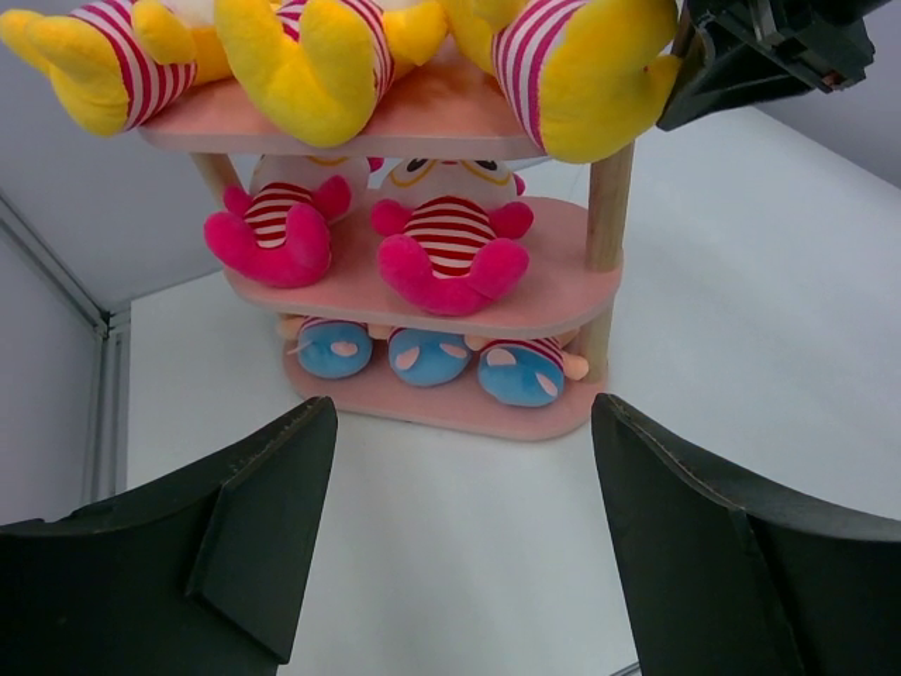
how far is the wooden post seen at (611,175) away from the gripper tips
about 0.309 m
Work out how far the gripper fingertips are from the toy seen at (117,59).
about 0.344 m
